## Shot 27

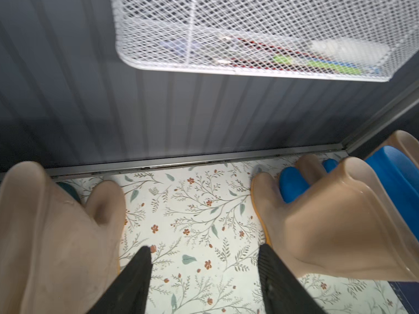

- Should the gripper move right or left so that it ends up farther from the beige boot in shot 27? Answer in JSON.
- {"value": "left"}
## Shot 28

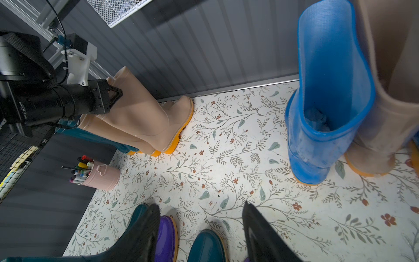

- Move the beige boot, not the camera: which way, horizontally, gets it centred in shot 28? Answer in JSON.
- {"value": "right"}
